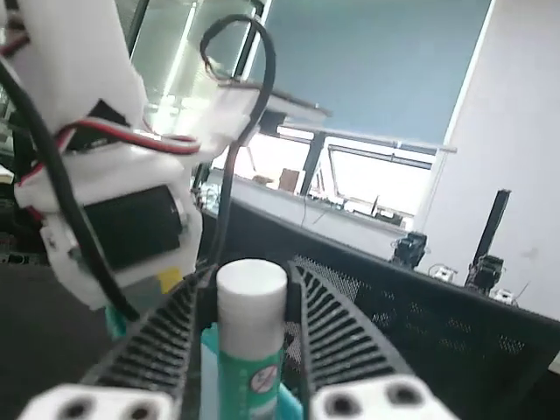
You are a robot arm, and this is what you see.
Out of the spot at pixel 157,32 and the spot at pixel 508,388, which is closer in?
The spot at pixel 508,388
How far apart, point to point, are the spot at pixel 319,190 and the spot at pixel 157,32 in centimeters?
~134 centimeters
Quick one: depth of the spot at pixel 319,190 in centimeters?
~184 centimeters
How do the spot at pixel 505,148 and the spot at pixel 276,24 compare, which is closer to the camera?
The spot at pixel 505,148
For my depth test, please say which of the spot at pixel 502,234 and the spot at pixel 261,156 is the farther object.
The spot at pixel 261,156
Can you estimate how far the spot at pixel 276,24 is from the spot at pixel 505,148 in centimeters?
~132 centimeters
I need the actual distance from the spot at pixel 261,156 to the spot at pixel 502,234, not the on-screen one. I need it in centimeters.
~116 centimeters
